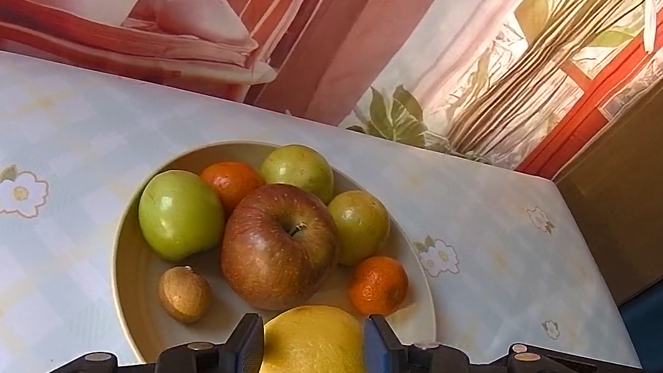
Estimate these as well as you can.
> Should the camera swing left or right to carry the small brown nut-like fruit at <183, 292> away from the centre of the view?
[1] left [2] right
2
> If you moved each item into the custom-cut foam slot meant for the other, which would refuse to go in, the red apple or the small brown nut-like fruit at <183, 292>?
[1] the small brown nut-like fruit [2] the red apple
2
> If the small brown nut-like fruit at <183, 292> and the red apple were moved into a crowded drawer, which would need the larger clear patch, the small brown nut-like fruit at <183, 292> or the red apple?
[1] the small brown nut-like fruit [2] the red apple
2
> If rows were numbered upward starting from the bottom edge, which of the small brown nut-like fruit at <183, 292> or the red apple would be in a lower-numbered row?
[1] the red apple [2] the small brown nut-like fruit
2
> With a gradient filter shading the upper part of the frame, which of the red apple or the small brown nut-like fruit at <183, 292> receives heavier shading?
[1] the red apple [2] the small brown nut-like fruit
1
